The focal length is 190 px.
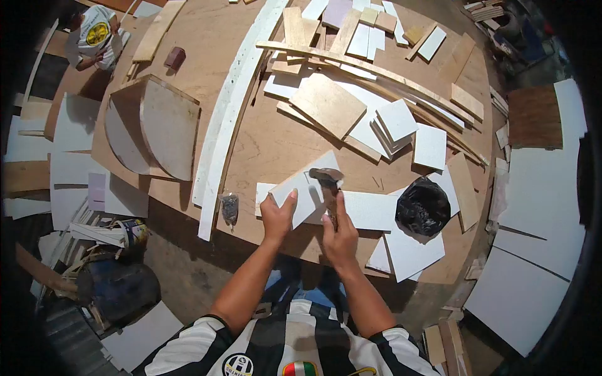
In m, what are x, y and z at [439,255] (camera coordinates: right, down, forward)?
(0.515, 0.271, 0.526)

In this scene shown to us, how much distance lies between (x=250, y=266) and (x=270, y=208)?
0.458ft

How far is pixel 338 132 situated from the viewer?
0.57m

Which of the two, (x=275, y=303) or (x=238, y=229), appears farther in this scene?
(x=238, y=229)

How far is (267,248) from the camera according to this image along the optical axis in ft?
1.30

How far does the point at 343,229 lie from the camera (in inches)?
15.26

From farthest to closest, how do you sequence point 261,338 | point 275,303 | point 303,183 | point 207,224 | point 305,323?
point 207,224 → point 275,303 → point 303,183 → point 305,323 → point 261,338

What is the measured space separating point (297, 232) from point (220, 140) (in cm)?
43.9

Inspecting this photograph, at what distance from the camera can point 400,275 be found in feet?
1.78

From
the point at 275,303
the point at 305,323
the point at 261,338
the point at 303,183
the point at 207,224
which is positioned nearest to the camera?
the point at 261,338

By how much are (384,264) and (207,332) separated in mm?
581

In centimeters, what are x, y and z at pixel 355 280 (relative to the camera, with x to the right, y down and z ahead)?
(12.4, 21.7, 36.7)

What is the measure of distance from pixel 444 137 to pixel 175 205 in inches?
42.51

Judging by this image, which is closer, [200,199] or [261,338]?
[261,338]

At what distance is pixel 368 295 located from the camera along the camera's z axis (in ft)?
1.14

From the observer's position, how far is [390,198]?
0.55 m

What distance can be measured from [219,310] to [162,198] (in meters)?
0.61

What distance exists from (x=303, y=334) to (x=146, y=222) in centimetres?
208.1

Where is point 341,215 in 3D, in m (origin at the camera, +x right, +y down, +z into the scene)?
(0.089, 0.072, 0.393)

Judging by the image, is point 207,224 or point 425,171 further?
point 207,224

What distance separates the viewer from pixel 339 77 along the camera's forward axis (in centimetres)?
55.9

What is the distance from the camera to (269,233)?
0.41 m

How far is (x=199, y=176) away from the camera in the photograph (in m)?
0.66
